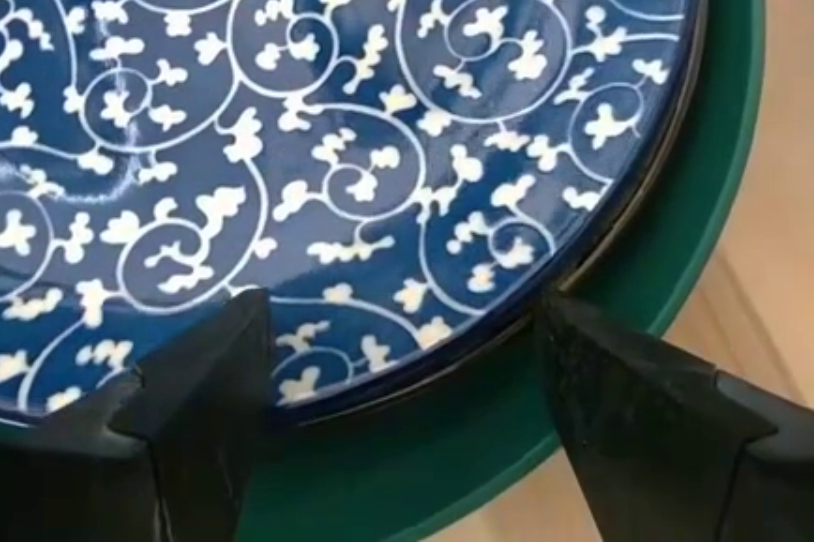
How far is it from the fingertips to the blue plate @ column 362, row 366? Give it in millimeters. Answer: 16 millimeters
